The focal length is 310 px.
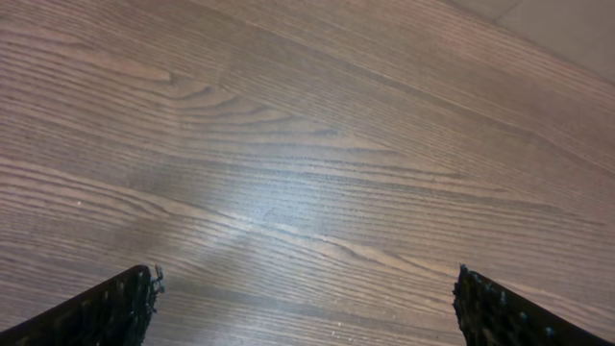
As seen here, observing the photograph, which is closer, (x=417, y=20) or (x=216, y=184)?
(x=216, y=184)

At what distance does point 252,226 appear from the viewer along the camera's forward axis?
315 millimetres

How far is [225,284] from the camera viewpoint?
0.299 m

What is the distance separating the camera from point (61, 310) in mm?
65

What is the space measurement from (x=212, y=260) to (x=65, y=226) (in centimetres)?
12.9

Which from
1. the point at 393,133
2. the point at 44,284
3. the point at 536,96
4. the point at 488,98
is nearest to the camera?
the point at 44,284

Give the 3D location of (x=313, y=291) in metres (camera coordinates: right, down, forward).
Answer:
(0.005, 0.122, 0.323)

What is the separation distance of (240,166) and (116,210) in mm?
120

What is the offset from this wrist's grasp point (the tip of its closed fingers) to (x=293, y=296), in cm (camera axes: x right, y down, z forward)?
(-1.5, 9.0, 22.0)

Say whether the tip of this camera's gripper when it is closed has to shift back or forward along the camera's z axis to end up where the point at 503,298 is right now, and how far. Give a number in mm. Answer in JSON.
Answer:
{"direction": "back", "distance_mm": 21}

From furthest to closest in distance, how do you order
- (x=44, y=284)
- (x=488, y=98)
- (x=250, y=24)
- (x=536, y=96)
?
(x=536, y=96) → (x=488, y=98) → (x=250, y=24) → (x=44, y=284)

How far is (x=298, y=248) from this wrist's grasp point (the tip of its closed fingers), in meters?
0.235

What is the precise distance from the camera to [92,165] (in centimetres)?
28.3

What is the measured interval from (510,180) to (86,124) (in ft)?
1.676

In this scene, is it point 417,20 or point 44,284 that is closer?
point 44,284

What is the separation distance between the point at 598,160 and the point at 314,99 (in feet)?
1.570

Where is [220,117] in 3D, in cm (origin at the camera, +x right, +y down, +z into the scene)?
(-9.3, -5.9, 32.6)

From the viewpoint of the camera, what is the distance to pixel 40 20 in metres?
0.292

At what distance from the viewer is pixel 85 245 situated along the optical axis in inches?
10.64

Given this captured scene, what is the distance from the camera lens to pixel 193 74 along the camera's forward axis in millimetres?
326

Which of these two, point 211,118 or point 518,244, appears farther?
point 518,244

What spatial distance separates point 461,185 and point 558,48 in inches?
12.30

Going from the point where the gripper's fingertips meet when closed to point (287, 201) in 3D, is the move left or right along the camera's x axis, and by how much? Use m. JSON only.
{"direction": "left", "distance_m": 0.022}

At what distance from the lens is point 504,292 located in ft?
0.248

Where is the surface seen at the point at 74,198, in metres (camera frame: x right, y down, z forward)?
(-0.208, 0.022, 0.274)

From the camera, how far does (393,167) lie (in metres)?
0.378

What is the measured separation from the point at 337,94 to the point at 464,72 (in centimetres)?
20.5
